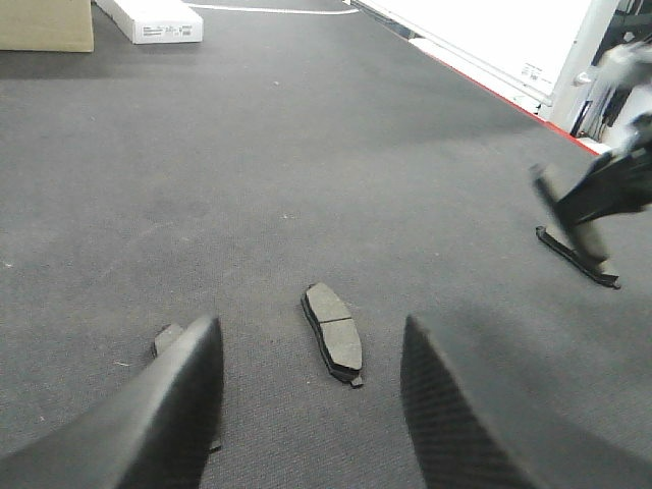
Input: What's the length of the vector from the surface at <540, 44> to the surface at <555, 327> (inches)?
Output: Around 27.6 inches, point to point.
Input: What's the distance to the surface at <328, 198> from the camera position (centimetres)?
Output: 63.6 centimetres or so.
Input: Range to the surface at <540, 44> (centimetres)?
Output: Somewhere near 99.8 centimetres.
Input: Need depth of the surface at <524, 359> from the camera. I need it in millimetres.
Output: Estimated at 468 millimetres.
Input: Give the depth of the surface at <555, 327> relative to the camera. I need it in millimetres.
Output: Depth: 509 millimetres.
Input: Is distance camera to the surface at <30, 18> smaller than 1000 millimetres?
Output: Yes
